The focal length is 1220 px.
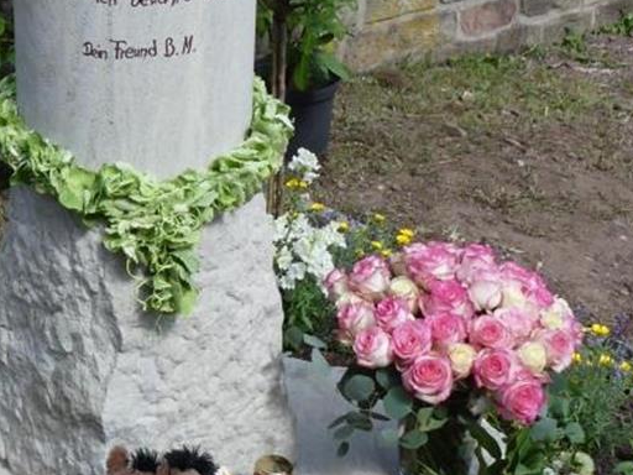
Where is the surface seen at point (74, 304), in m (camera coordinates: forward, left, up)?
(2.52, 0.50, -0.14)

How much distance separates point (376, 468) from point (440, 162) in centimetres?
228

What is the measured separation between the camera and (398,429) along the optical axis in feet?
9.44

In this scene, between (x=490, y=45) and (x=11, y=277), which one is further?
(x=490, y=45)

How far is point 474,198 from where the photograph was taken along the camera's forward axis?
4.69 meters

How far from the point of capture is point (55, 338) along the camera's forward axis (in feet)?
8.42

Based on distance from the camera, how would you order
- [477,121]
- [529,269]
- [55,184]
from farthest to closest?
1. [477,121]
2. [529,269]
3. [55,184]

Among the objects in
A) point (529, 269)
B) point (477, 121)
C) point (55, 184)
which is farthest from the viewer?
point (477, 121)

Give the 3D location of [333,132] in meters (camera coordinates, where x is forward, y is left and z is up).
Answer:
(5.22, -0.07, 0.45)

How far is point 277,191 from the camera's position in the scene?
4044 millimetres

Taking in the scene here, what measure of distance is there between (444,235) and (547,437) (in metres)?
1.83

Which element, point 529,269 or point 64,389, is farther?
point 529,269

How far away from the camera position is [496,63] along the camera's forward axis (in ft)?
20.5

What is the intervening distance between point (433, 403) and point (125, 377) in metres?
0.63

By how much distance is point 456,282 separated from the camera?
2.65 m

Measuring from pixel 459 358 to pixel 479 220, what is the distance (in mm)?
2042

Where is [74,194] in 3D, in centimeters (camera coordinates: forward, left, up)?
(241, 48, 8)

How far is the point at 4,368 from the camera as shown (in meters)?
2.70

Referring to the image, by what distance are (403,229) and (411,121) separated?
117 centimetres

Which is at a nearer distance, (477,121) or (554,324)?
(554,324)

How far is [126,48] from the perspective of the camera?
7.75 ft

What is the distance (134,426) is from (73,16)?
0.87 metres

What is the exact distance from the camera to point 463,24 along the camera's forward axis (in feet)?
20.4
